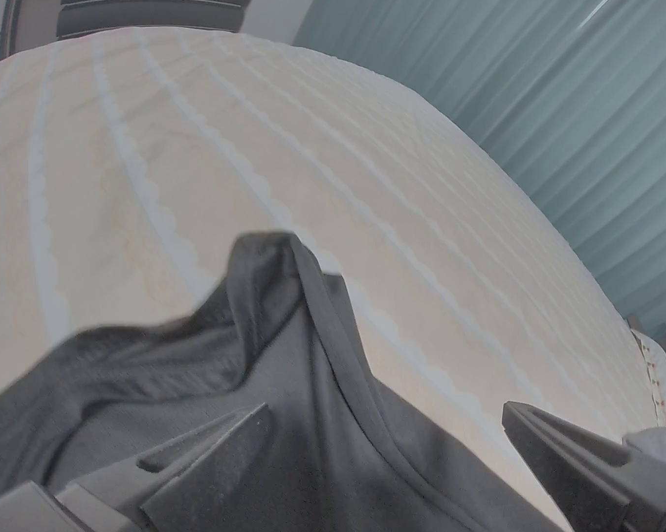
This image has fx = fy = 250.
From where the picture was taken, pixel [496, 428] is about 0.14 m away.
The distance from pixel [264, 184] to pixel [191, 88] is 0.19 m.
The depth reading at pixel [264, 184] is 0.20 m.
